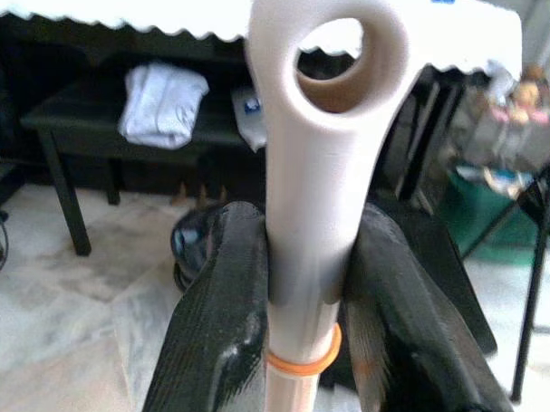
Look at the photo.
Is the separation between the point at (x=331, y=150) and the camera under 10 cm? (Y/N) Y
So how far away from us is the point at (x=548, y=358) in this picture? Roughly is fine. 93 cm
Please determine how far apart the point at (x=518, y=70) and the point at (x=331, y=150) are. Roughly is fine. 88 cm
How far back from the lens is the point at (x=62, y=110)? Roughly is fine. 83 cm
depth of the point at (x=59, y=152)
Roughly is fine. 85 cm
